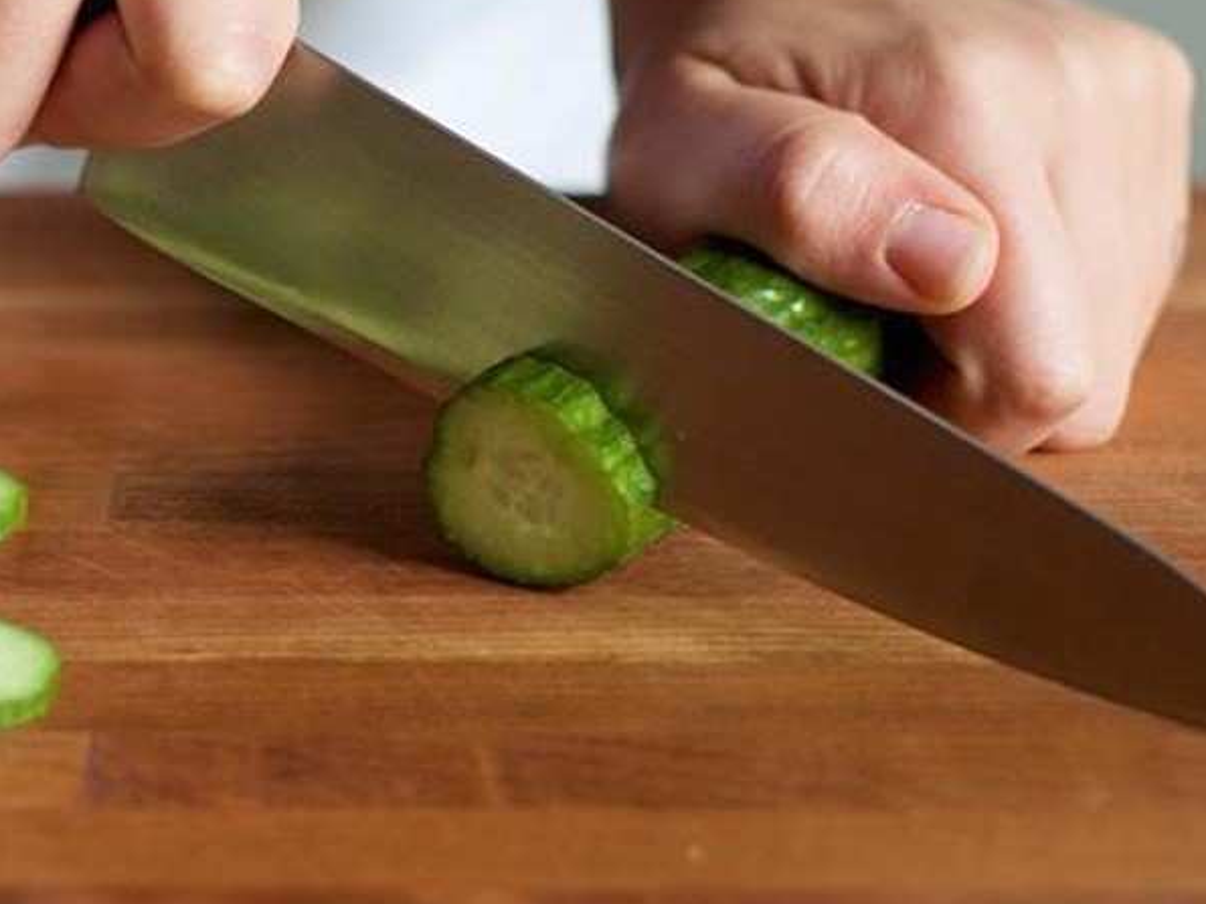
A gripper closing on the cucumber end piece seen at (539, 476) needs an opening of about 37mm.
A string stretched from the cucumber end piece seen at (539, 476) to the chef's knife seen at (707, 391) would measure 29mm.
